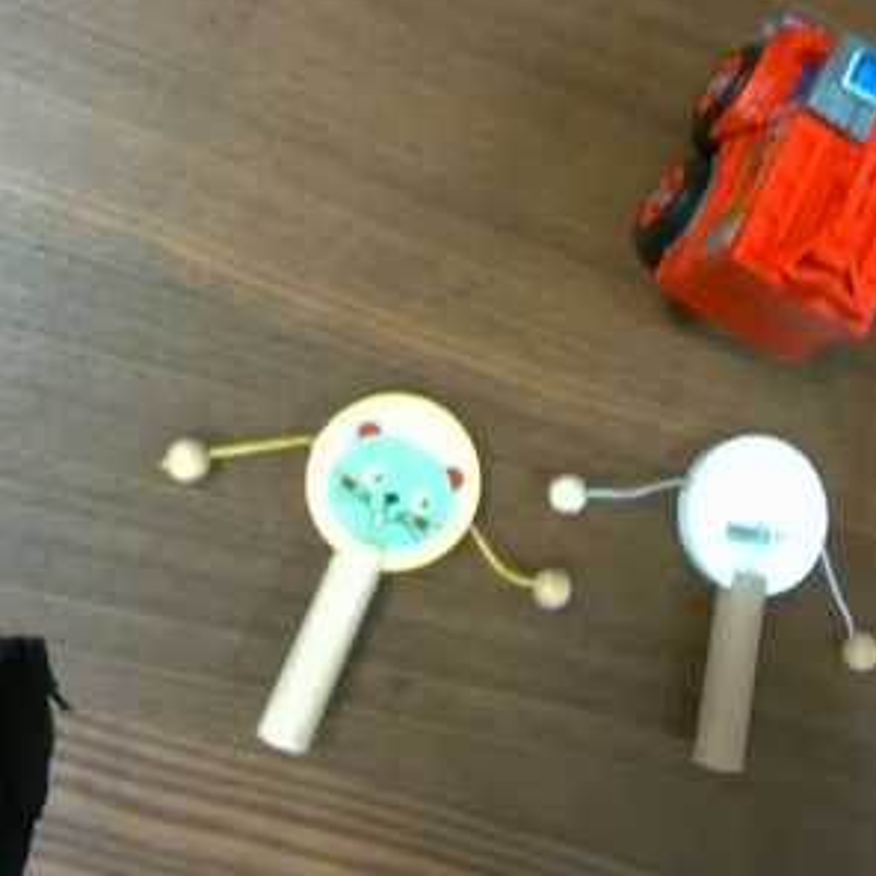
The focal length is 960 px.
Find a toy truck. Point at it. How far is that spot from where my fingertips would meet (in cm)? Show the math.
Where the fingertips would meet: pixel (510, 685), depth: about 9.5 cm
Toy truck: pixel (776, 214), depth: about 24.7 cm
Forward = object depth - fingertip depth = 24.7 - 9.5 = 15.2 cm
Right of the fingertips: about 6.7 cm
Down from the fingertips: about -6.7 cm
Distance = sqrt(forward^2 + right^2 + down^2) = sqrt(15.2^2 + 6.7^2 + (-6.7)^2) = 17.9 cm
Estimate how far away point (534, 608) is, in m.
0.29
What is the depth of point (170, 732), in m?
0.26
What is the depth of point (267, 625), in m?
0.27
